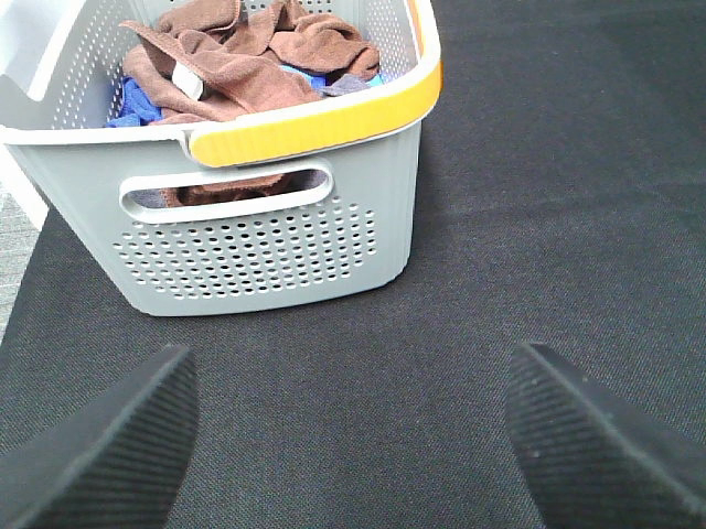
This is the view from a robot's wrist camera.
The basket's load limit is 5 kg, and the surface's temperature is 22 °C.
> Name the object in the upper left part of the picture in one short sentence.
It is a grey plastic basket with cloths in it.
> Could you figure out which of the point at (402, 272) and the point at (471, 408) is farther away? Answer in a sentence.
Comparing how far the point at (402, 272) and the point at (471, 408) are from the camera, the farther is the point at (402, 272).
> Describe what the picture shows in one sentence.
A grey perforated plastic basket with a yellow-orange strip on its rim holds brown and blue cloths on a black fabric-like surface, with two dark gripper fingers in the foreground.
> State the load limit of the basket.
5 kg
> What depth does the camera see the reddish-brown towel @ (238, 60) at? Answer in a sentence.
The reddish-brown towel @ (238, 60) lies at roughly 438 mm from the camera.
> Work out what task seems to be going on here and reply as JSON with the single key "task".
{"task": "handling cloths from a laundry basket"}
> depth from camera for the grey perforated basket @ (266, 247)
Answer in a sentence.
The grey perforated basket @ (266, 247) appears at a camera distance of 363 mm.
